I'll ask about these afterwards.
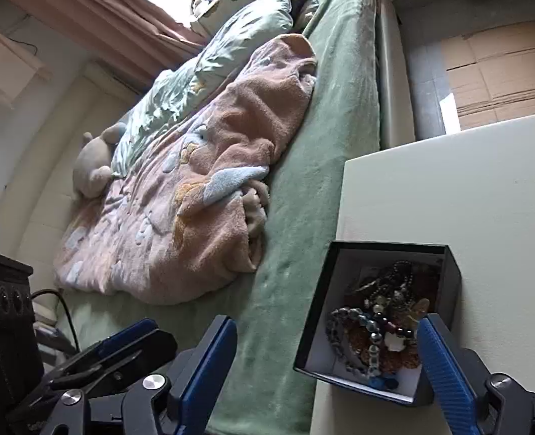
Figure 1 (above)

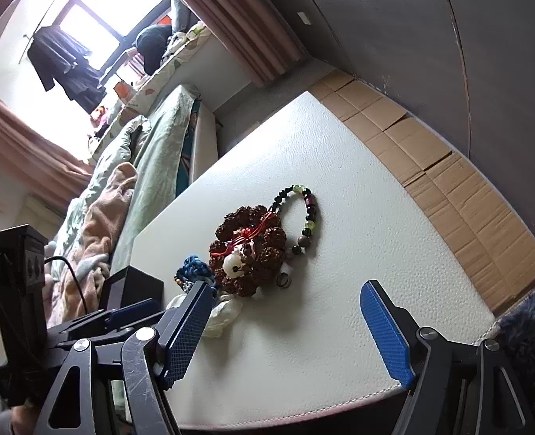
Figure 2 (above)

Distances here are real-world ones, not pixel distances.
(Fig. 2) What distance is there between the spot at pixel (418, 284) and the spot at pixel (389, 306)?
Approximately 6.3 centimeters.
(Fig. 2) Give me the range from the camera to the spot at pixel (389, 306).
Approximately 8.2 centimeters.
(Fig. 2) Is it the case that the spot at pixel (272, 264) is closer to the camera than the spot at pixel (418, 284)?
No.
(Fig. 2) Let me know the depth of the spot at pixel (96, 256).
Approximately 49.1 centimeters.
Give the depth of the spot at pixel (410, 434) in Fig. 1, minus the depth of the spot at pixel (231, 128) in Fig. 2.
-137.6 centimeters.
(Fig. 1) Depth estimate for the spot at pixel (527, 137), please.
Approximately 21.9 centimeters.
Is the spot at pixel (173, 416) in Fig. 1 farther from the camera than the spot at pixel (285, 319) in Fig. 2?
No.
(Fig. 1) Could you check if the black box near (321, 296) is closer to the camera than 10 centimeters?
No.
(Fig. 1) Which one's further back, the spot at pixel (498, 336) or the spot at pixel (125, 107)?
The spot at pixel (125, 107).
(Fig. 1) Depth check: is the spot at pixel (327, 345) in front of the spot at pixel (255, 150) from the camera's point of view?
Yes.
